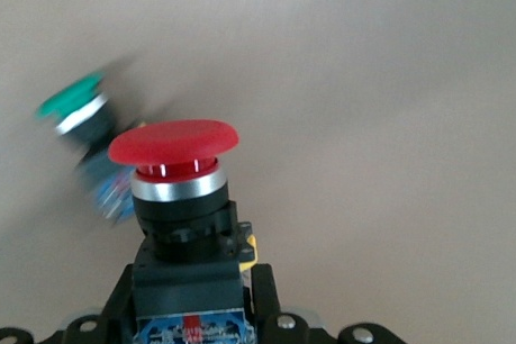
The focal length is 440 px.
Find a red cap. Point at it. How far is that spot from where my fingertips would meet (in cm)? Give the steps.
Where the fingertips would meet: at (197, 286), depth ≈ 16.4 cm
Red cap: at (174, 151), depth ≈ 13.4 cm
Forward = object depth − fingertip depth = 13.4 − 16.4 = -3.0 cm
Right of the fingertips ≈ -0.5 cm
Down from the fingertips ≈ -5.3 cm
Straight-line distance = √(forward² + right² + down²) = √((-3.0)² + (-0.5)² + (-5.3)²) = 6.1 cm
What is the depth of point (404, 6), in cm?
26.3
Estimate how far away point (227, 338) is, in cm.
13.5
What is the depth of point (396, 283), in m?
0.31
